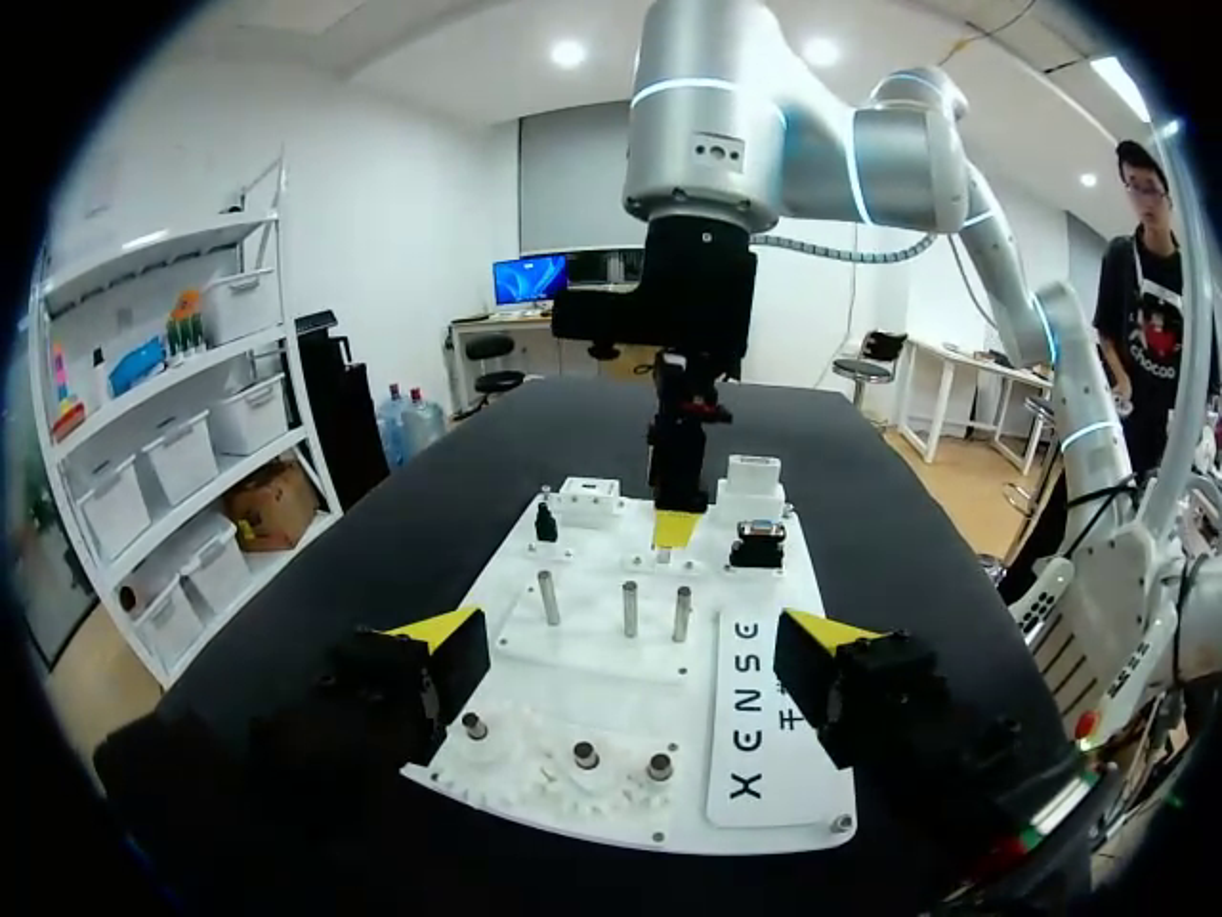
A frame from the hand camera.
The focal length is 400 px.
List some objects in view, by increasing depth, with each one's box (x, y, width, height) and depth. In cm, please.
white assembly board: [403, 480, 452, 374]; 19.4 cm
metal peg: [672, 586, 19, 56]; 21.6 cm
large water bottle: [376, 384, 33, 86]; 181.1 cm
large water bottle: [401, 388, 44, 69]; 183.3 cm
black office chair: [832, 331, 75, 80]; 198.9 cm
black office chair: [454, 332, 71, 88]; 214.2 cm
computer monitor: [493, 254, 74, 52]; 283.2 cm

